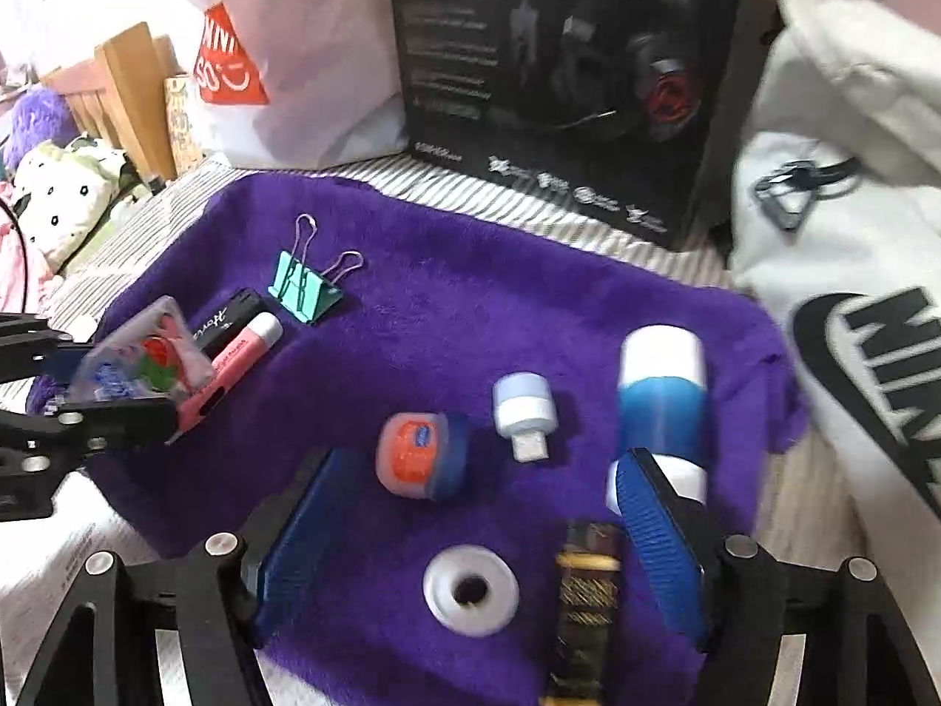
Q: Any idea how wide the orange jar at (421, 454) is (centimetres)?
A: 3.5 cm
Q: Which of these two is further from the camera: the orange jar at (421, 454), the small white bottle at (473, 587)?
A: the orange jar
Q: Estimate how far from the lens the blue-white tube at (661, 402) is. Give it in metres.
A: 0.161 m
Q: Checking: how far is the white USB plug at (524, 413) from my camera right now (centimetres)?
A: 17.3 cm
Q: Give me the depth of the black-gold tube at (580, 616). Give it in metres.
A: 0.135 m
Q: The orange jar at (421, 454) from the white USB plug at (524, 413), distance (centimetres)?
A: 4.2 cm
